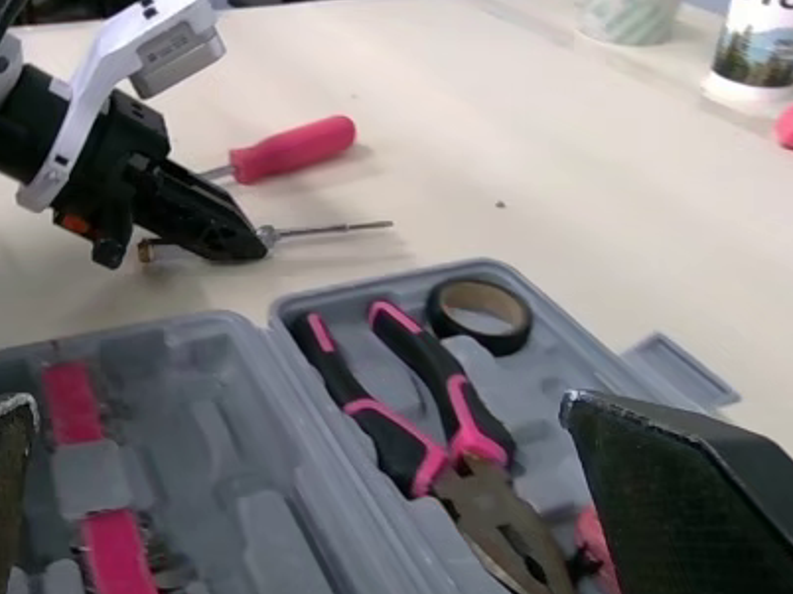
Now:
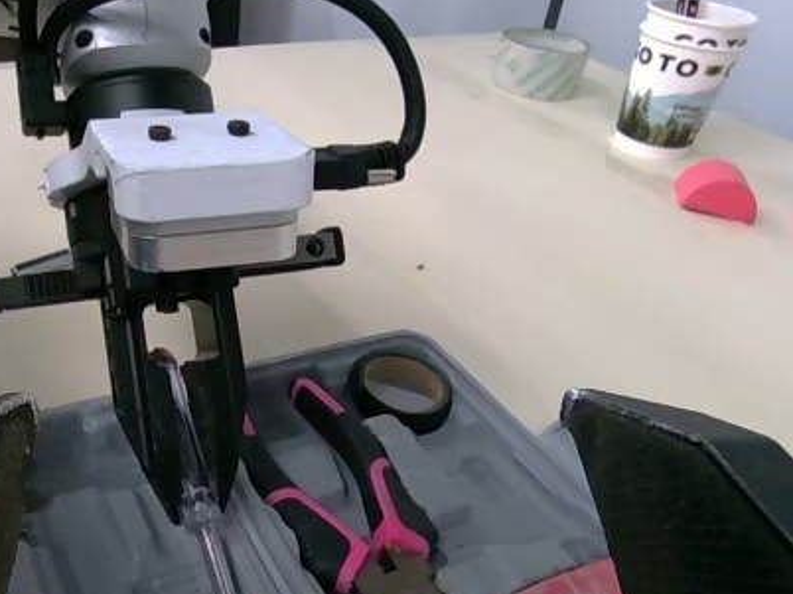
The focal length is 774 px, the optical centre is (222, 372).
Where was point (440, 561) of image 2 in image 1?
[518, 471]
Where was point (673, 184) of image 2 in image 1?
[774, 124]
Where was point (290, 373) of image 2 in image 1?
[368, 297]
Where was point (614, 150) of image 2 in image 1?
[709, 93]
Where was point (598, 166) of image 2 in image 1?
[690, 108]
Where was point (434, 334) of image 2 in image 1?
[514, 262]
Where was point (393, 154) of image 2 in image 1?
moved
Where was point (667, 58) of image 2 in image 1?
out of view
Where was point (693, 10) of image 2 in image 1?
out of view
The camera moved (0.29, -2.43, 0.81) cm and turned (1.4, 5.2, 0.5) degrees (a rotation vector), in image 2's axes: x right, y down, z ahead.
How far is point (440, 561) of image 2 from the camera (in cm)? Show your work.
Match in image 1: (518, 471)
Lens distortion: small
With the camera's turn undone = (518, 471) rotated by (-1.4, -5.2, -0.5) degrees = (442, 485)
Disparity in y = 485 − 561 = -76 px
Pixels from centre = 485 − 372 = 113 px
Depth = (focal length × move down − pixels from centre × move ahead) / disparity = (774 × (-2.43) − 113 × 0.81) / (-76) = (-1880.82 − 91.53) / (-76) = -1972.35 / (-76) = 26.0 cm
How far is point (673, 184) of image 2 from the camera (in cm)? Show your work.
Match in image 1: (774, 124)
Lens distortion: too large to triangulate
Estimated depth ≈ 55.5 cm
